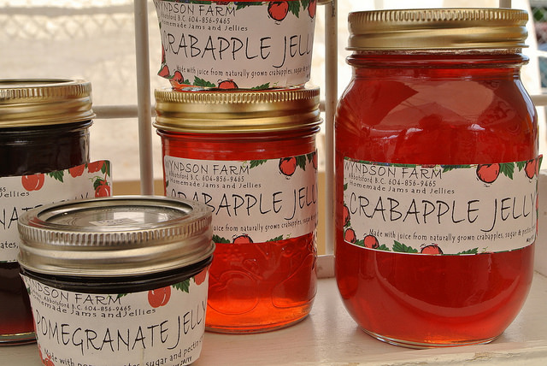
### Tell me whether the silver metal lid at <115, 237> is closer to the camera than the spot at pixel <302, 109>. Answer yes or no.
Yes

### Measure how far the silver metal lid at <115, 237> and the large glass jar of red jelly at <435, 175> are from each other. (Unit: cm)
12.4 cm or so.

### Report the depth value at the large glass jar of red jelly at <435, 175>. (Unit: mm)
Its depth is about 415 mm.

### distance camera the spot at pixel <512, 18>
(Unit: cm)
Looks like 41.4 cm.

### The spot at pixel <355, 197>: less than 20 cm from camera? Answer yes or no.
No

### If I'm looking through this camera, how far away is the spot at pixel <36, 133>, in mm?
The depth is 430 mm.

